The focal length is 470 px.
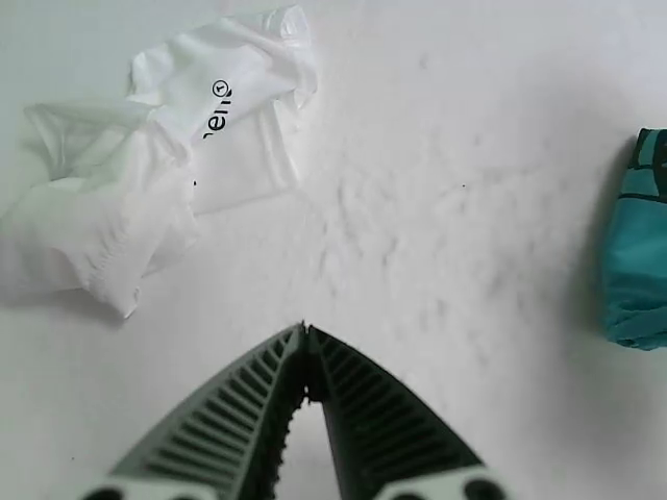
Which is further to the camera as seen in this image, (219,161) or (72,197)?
(219,161)

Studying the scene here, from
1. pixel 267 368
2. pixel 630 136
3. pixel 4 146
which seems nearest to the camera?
pixel 267 368

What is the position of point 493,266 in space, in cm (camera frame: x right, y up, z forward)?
(10.0, -1.0, 29.8)

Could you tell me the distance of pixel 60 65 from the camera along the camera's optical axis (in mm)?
373

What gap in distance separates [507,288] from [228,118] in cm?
22.6

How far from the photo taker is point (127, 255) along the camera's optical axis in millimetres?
291

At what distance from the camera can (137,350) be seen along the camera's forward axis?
1.017ft

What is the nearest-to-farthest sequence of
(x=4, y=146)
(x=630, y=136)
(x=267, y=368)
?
(x=267, y=368) → (x=630, y=136) → (x=4, y=146)

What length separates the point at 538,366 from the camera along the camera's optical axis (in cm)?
28.1

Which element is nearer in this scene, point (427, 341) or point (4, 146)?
point (427, 341)

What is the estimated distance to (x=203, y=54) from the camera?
35.4cm

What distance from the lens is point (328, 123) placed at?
0.34 metres

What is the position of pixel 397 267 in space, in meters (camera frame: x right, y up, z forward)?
(0.041, -0.011, 0.304)

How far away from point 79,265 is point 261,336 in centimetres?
11.5

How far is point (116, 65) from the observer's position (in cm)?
36.7

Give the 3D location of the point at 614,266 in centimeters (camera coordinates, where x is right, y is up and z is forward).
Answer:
(16.4, -1.0, 27.6)

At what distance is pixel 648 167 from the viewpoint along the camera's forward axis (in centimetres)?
28.3

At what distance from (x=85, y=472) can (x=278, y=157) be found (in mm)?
235

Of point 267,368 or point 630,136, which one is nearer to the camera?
point 267,368

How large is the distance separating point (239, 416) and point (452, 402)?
0.708ft

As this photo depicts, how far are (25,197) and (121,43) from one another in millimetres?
168

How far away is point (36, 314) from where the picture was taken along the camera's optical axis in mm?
324

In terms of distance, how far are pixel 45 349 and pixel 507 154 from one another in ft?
1.10
